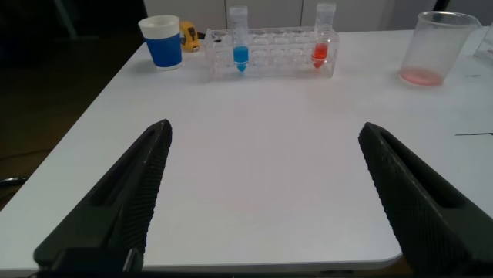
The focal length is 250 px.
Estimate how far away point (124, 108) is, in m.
0.412
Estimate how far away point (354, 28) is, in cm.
113.4
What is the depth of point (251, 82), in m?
0.460
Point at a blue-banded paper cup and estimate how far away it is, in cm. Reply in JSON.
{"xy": [159, 26], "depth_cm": 45.5}
